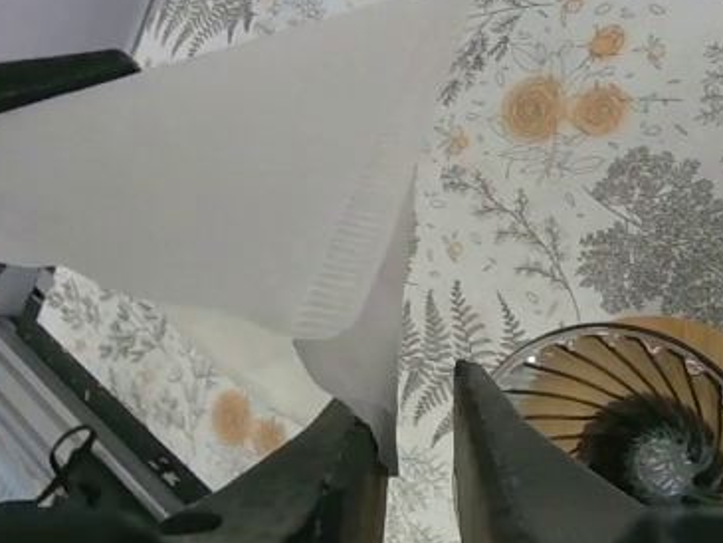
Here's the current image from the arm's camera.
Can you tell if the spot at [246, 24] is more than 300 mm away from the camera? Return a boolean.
true
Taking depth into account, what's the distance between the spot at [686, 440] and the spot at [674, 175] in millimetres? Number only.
163
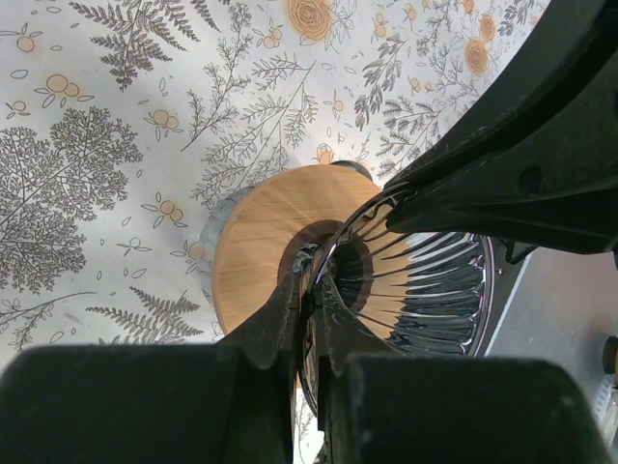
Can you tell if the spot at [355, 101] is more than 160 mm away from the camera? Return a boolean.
true
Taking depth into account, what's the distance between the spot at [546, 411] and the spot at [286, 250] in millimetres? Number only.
164
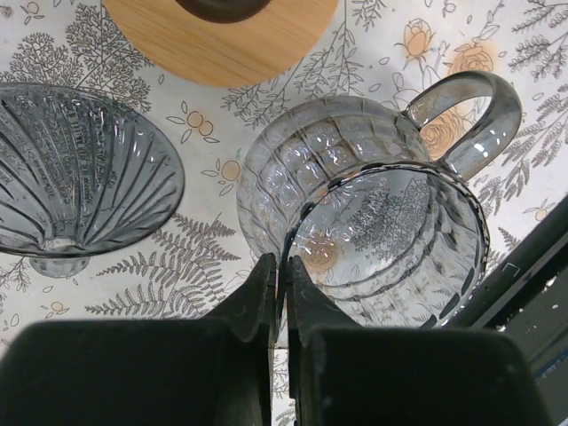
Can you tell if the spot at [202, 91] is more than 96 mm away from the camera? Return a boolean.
true
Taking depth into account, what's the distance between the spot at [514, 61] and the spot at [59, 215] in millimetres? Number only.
298
